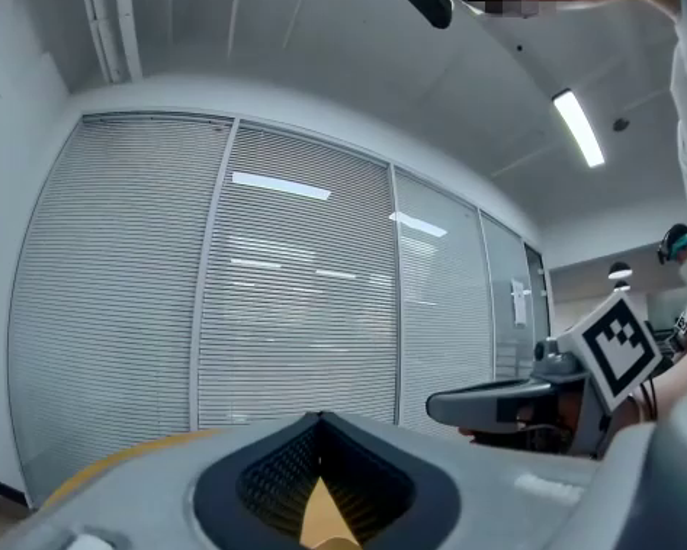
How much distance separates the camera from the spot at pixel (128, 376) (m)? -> 0.622 meters or so.
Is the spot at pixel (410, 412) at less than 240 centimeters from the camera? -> yes
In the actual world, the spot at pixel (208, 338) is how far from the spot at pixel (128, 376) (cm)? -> Straight line: 41.1 centimeters.
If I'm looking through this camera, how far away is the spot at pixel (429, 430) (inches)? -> I'd say 46.6 inches.
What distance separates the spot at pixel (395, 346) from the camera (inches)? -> Maybe 48.3 inches.
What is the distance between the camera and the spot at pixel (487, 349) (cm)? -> I'd say 162.1 centimeters.
